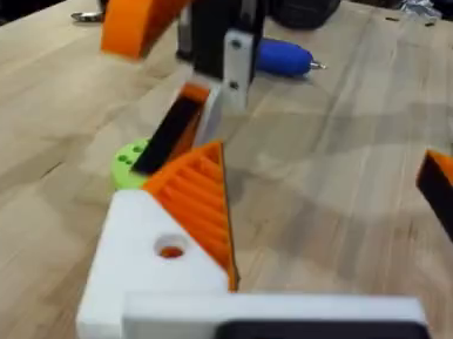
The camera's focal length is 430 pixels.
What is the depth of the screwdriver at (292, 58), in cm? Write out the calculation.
Physical span ≈ 4.2 cm
Edge pixels: (289, 75), (295, 45)
Apparent span = √((295 − 289)² + (75 − 45)²) = 31 px
Depth = focal length × physical span ÷ apparent span = 430 × 4.2 ÷ 31 = 58.3 cm
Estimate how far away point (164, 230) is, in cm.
13.7
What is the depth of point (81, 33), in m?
0.69
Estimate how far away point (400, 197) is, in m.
0.43
